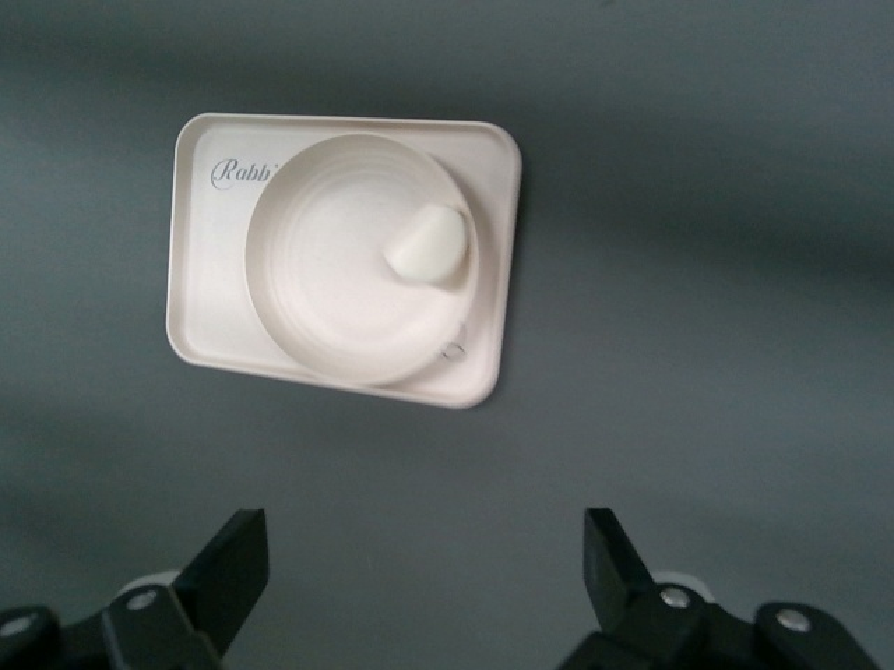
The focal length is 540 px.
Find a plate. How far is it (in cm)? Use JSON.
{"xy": [355, 324], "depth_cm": 45.9}
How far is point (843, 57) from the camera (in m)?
0.362
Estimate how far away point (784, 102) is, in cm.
37.2
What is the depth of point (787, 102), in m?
0.372
